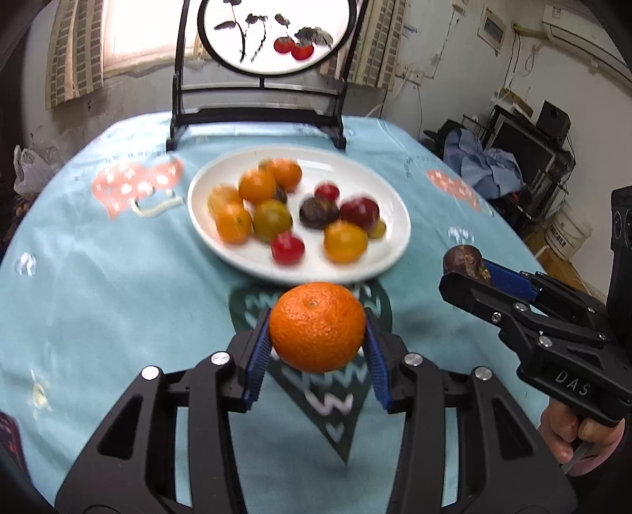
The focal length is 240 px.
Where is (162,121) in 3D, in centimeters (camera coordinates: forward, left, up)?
(45.4, 38.2, 32.1)

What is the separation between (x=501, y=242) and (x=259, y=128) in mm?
541

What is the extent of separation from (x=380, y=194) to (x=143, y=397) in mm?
332

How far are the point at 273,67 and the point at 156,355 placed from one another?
494mm

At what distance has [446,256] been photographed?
0.131 meters

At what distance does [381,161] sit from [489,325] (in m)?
0.365

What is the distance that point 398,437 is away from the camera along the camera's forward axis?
135 millimetres

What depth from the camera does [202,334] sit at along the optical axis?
0.168m

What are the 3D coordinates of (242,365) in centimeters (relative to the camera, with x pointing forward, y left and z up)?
(7.6, 2.6, -4.0)

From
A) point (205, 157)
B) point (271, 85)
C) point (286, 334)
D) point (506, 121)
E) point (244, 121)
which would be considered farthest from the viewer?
point (506, 121)

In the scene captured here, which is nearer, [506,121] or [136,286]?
[136,286]

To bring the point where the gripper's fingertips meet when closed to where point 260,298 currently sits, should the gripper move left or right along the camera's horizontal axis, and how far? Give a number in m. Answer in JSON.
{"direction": "left", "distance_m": 0.048}

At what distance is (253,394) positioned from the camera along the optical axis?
0.071m

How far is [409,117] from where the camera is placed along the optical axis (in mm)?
1149

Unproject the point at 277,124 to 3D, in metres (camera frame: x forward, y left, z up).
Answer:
(0.521, 0.091, 0.302)

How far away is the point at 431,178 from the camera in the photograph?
0.442 metres

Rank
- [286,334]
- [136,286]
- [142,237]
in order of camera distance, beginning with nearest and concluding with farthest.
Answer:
[286,334] < [136,286] < [142,237]

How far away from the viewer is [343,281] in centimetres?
19.0

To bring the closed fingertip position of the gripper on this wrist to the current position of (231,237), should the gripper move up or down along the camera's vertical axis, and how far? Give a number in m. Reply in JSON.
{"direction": "up", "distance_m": 0.047}

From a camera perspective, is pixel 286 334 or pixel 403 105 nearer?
pixel 286 334

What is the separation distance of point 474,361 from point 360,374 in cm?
12.6

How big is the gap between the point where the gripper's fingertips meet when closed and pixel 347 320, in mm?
34

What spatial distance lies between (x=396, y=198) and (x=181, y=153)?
35.0 centimetres

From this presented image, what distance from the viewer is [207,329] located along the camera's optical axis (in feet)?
0.565

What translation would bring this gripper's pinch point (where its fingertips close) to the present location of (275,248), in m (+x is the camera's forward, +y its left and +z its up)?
(0.078, 0.035, 0.037)

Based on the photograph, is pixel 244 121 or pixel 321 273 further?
pixel 244 121

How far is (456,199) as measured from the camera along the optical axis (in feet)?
1.325
